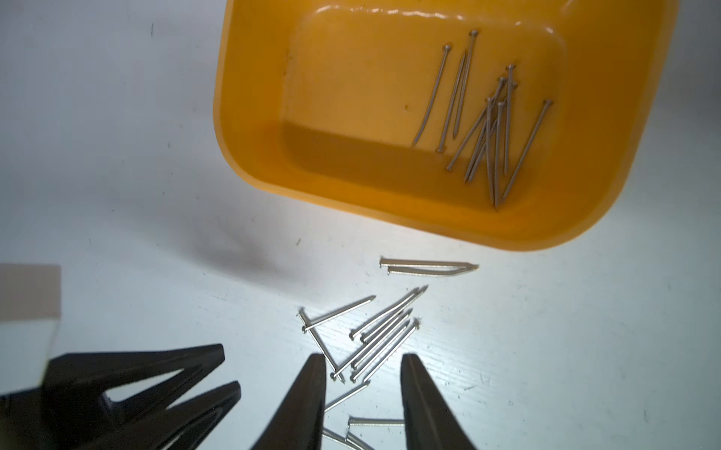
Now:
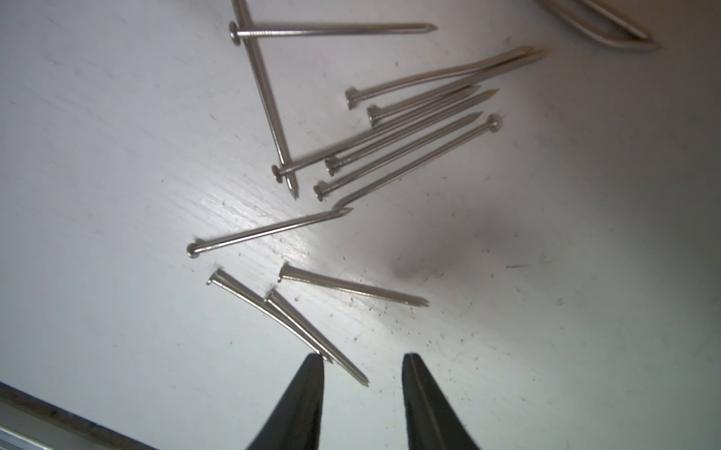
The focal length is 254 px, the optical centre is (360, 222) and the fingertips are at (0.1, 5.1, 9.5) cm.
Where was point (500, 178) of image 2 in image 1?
[434, 345]
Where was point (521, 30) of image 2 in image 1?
[410, 283]
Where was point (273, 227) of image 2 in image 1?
[339, 399]
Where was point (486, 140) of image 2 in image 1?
[418, 331]
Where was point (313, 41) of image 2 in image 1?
[332, 318]
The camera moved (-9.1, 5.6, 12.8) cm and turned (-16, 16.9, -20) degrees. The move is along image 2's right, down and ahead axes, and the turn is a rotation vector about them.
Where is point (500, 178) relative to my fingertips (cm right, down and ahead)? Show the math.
Same point in image 1: (434, 345)
Lens distortion: small
Without the rotation = (434, 345) rotated by (16, -16.9, 20) degrees = (325, 269)
Parallax in x = 325 − 500 = -175 px
Pixels from centre = 325 − 360 = -35 px
Depth = (focal length × move right − pixels from centre × move ahead) ÷ parallax = (254 × (-9.1) − (-35) × 12.8) ÷ (-175) = (-2311.4 − (-448)) ÷ (-175) = -1863.4 ÷ (-175) = 10.6 cm
Right of the camera = (x − centre x) × depth ÷ focal length = (500 − 360) × 10.6 ÷ 254 = 5.8 cm
Down from the camera = (y − centre y) × depth ÷ focal length = (178 − 222) × 10.6 ÷ 254 = -1.8 cm
From the fingertips = (right, down, depth) − fingertips = (5.8, -1.8, 10.6) − (0.1, 5.1, 9.5) = (5.7, -6.9, 1.1) cm
Would closing now pinch that exact spot? no
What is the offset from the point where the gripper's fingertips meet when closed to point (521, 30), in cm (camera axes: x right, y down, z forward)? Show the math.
Same point in image 1: (410, 283)
Lens distortion: small
Without the rotation = (410, 283) rotated by (16, -16.9, 20) degrees = (324, 212)
Parallax in x = 324 − 521 = -197 px
Pixels from centre = 324 − 360 = -36 px
Depth = (focal length × move right − pixels from centre × move ahead) ÷ parallax = (254 × (-9.1) − (-36) × 12.8) ÷ (-197) = (-2311.4 − (-460.8)) ÷ (-197) = -1850.6 ÷ (-197) = 9.4 cm
Right of the camera ≈ 6.0 cm
Down from the camera ≈ -6.7 cm
From the fingertips = (right, down, depth) − fingertips = (6.0, -6.7, 9.4) − (0.1, 5.1, 9.5) = (5.9, -11.8, -0.1) cm
Would closing now pinch that exact spot? no
